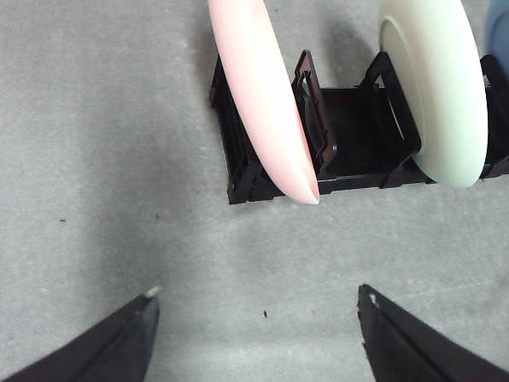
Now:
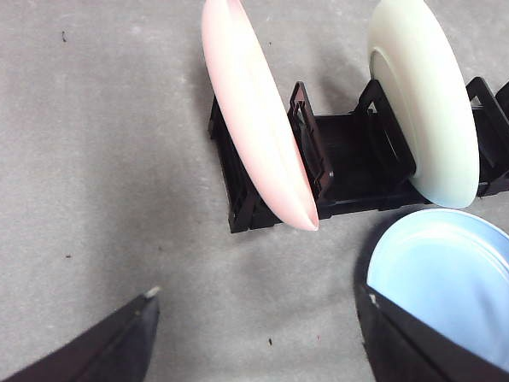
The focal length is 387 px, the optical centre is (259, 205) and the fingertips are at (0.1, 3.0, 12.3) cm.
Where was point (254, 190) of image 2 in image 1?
[256, 159]
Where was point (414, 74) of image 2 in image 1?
[427, 45]
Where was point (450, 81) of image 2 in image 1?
[464, 54]
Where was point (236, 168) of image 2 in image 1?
[238, 138]
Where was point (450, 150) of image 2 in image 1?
[458, 127]
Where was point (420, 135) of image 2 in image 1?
[428, 111]
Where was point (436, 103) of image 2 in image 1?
[448, 77]
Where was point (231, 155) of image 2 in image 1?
[233, 123]
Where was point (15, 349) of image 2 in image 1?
[7, 311]
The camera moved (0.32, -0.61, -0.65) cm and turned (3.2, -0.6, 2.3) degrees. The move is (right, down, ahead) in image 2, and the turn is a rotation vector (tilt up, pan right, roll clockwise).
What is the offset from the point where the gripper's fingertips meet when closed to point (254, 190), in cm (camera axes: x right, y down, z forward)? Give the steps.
Match in image 1: (256, 159)
Lens distortion: small
With the camera's turn undone = (256, 159) rotated by (-3.2, 0.6, -2.3) degrees = (259, 181)
Disparity in y = 181 - 190 = -9 px, too small to triangulate
Depth ~ 29.8 cm
Right of the camera = (x - centre x) * depth / focal length = (254 - 259) * 29.8 / 387 = -0.4 cm
Down from the camera = (y - centre y) * depth / focal length = (190 - 205) * 29.8 / 387 = -1.2 cm
From the fingertips = (right, down, depth) - fingertips = (-0.4, -1.2, 29.8) - (0.1, 3.0, 12.3) = (-0.5, -4.2, 17.5) cm
Between the fingers? no
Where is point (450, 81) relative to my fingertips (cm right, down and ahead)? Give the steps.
Match in image 1: (464, 54)
Lens distortion: small, but the point shifts too little to triangulate reliably
Depth ~ 26.5 cm
Right of the camera = (x - centre x) * depth / focal length = (450 - 259) * 26.5 / 387 = 13.1 cm
Down from the camera = (y - centre y) * depth / focal length = (81 - 205) * 26.5 / 387 = -8.5 cm
From the fingertips = (right, down, depth) - fingertips = (13.1, -8.5, 26.5) - (0.1, 3.0, 12.3) = (13.0, -11.5, 14.2) cm
Between the fingers? no
